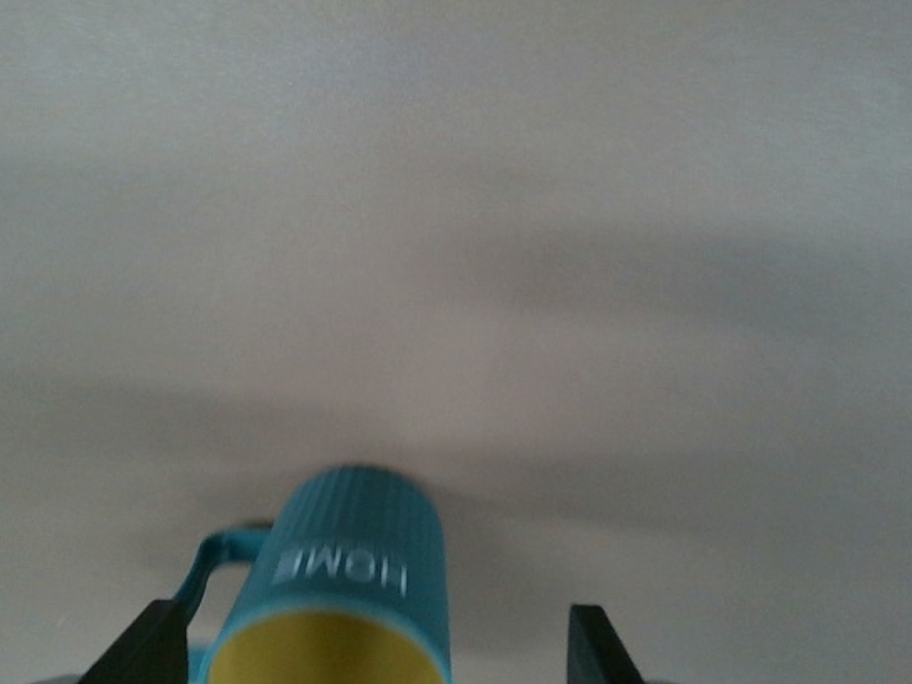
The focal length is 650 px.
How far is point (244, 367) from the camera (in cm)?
27.3
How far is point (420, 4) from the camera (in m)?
0.23
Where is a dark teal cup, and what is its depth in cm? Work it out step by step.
Location: (356, 609)
Edges: (221, 632), (447, 615)
Size in pixels = √((447 − 221)² + (632 − 615)²) = 227 px
Physical size ≈ 7.6 cm
Depth = focal length × physical size / size in pixels = 650 × 7.6 / 227 = 21.8 cm
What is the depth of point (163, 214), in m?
0.25
